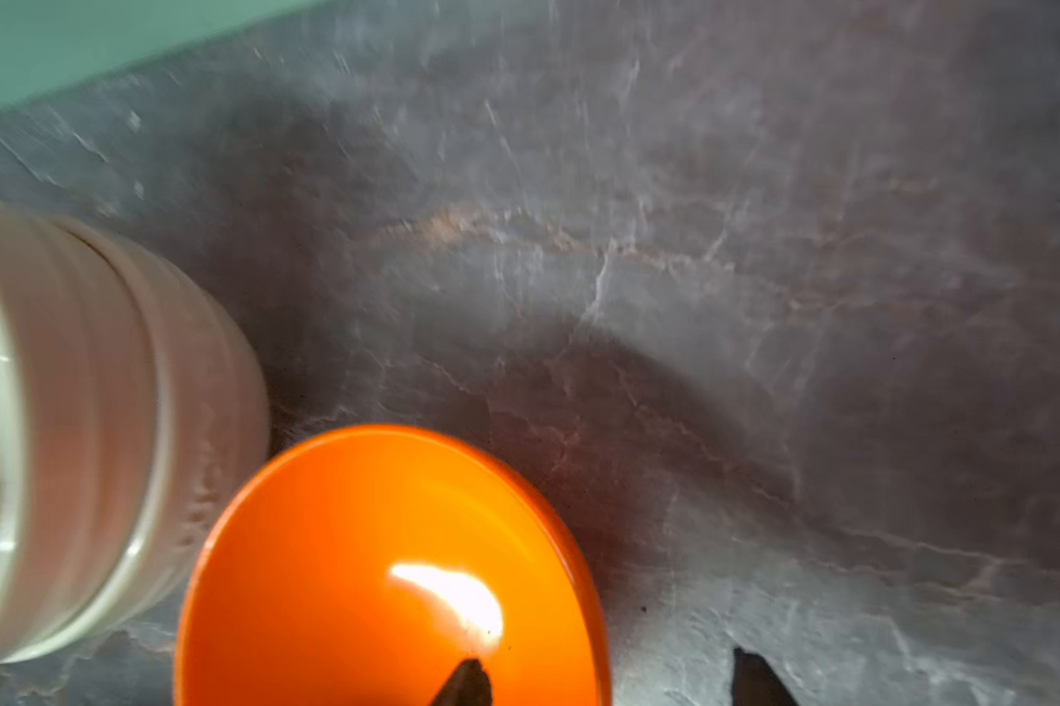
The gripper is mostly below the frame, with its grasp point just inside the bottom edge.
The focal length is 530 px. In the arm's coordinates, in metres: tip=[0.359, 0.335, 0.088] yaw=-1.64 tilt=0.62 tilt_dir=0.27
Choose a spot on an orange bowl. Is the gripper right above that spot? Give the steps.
Orange bowl: at (344, 621)
Going straight down, the gripper lands at: (659, 589)
Offset right in the picture ≈ -0.086 m
Offset up in the picture ≈ -0.005 m
Picture right, in the arm's axes = (cos(yaw), sin(yaw)) = (cos(-1.64), sin(-1.64)) = (-0.069, -0.998)
Picture up, in the arm's axes = (-sin(yaw), cos(yaw)) = (0.998, -0.069)
Move = offset right * picture right + offset up * picture up = -0.086 * (-0.069, -0.998) + (-0.005) * (0.998, -0.069) = (0.001, 0.086) m
Goal = tip + move = (0.359, 0.335) + (0.001, 0.086) = (0.360, 0.421) m
Distance to move = sqrt(0.001^2 + 0.086^2) = 0.086 m
Lined up (within 0.02 m)? 0.086 >= 0.02, so no
